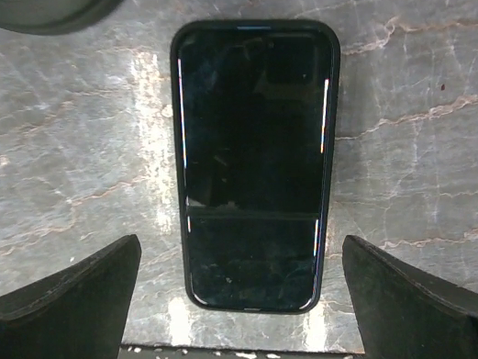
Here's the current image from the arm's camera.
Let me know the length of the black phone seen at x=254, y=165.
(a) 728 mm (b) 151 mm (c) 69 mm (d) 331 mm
b
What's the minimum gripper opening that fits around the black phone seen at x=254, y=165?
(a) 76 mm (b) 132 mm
a
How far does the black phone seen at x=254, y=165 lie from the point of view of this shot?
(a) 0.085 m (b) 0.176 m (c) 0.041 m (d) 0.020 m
b
